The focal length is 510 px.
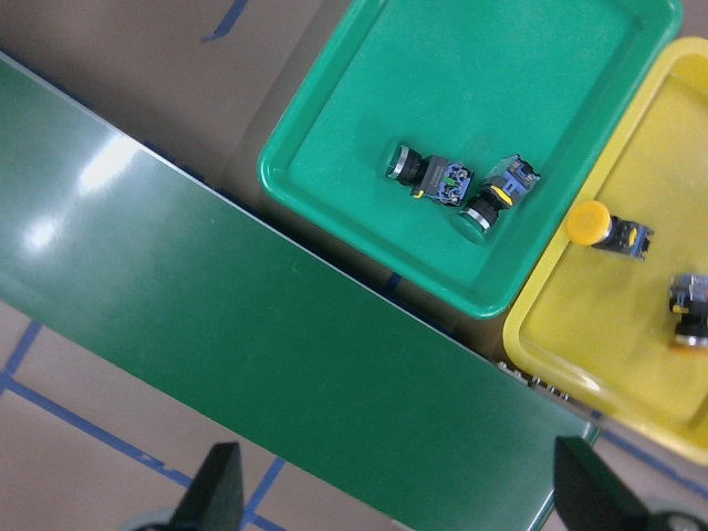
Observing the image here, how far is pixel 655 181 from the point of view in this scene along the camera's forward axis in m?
0.478

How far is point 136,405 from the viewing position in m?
0.458

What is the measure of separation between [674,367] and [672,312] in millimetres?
54

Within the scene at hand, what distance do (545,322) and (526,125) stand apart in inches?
7.16

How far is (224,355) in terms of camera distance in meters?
0.393

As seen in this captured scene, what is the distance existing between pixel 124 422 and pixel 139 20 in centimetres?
34.9

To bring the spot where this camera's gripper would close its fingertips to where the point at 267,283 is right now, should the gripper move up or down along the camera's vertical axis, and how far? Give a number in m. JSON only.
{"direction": "up", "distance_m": 0.044}

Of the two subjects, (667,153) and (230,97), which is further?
(667,153)

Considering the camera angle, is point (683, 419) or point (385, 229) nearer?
point (385, 229)

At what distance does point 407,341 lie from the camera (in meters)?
0.403

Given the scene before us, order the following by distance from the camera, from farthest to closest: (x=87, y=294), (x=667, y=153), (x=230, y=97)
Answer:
(x=667, y=153), (x=230, y=97), (x=87, y=294)

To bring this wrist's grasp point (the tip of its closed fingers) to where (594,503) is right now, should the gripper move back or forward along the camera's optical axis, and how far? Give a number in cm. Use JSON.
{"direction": "back", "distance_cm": 4.1}

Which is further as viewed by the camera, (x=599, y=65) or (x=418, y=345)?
(x=599, y=65)

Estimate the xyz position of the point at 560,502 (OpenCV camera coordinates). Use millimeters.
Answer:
(56, 65, 140)

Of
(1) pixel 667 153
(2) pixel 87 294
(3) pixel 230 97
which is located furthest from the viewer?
(1) pixel 667 153

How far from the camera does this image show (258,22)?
44.2cm

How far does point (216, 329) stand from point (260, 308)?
0.037 meters

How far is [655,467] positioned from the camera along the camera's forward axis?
1.646ft

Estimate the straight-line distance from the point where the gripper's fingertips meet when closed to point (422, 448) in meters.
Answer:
0.269

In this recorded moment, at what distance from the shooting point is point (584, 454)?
0.131 metres

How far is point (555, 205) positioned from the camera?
0.452 m

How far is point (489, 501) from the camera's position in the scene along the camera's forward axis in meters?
0.419

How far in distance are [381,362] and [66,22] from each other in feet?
1.266

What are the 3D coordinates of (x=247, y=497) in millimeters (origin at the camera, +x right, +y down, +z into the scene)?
(-100, 212, 471)

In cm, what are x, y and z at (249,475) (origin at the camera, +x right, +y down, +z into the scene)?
(-9.8, 19.1, 47.0)

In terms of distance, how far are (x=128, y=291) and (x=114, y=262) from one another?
0.078ft

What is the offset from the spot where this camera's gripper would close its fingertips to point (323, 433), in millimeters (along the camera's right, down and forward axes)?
(-37, 73, 243)
